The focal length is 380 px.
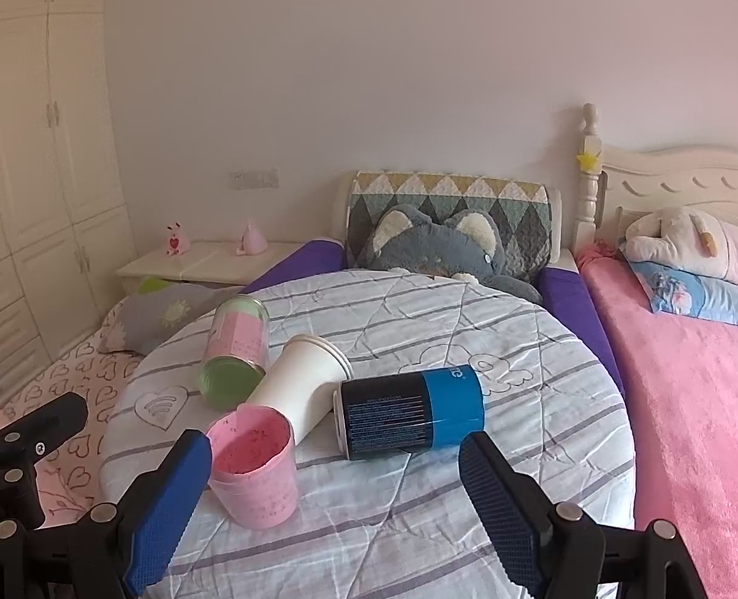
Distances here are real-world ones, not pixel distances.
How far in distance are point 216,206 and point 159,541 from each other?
180.0 centimetres

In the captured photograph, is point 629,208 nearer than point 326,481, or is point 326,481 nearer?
point 326,481

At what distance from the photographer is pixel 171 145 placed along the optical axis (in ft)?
5.227

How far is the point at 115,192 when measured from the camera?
5.741 feet

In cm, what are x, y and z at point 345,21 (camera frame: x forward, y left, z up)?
(113.3, 5.7, 104.4)

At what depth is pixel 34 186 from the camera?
4.065 ft

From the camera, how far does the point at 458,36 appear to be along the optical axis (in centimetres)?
104.6

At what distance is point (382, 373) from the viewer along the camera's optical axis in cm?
38.8

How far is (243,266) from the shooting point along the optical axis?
1402 millimetres

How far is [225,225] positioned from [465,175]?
1.103 metres

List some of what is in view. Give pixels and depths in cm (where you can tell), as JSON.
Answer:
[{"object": "white paper cup", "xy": [301, 390], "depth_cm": 29.0}, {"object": "pink bed", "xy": [727, 439]}, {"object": "pink plastic cup", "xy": [258, 479], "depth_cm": 20.0}, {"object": "striped quilt", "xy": [402, 561], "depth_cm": 19.8}]

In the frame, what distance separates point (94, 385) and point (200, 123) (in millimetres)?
1224

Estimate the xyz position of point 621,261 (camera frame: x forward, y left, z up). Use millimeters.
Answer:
(1080, -861, 149)

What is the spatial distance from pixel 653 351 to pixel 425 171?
953mm

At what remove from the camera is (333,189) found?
1.444m

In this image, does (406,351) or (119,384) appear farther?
(119,384)

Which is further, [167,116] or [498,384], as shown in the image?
[167,116]

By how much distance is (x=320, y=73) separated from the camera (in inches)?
49.44
